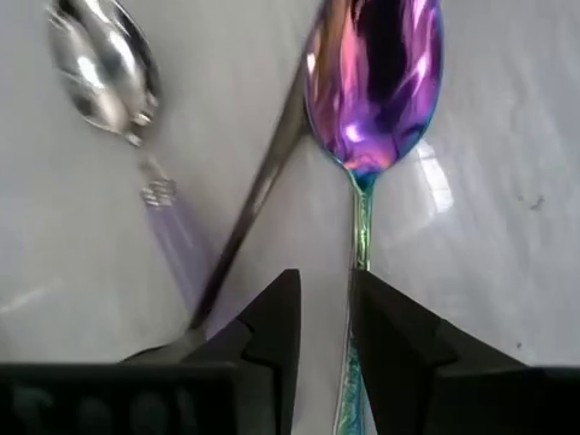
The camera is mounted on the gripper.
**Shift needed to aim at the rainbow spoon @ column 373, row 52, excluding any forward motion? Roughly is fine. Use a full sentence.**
The gripper is lined up with the rainbow spoon @ column 373, row 52 once it moves 16 millimetres to the right and 62 millimetres up.

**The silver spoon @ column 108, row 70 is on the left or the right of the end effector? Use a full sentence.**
To grasp the silver spoon @ column 108, row 70, the jaws have to slide left.

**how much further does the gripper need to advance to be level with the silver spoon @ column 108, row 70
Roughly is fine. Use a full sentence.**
Looking down the gripper's axis, the fingertips are behind the silver spoon @ column 108, row 70 by 40 millimetres.

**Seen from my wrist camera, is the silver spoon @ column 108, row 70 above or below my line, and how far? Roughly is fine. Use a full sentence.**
For the arm to point straight at the silver spoon @ column 108, row 70, its up/down shift in the gripper's own frame is 57 millimetres up.

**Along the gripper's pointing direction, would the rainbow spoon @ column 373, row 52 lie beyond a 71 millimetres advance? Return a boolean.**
False

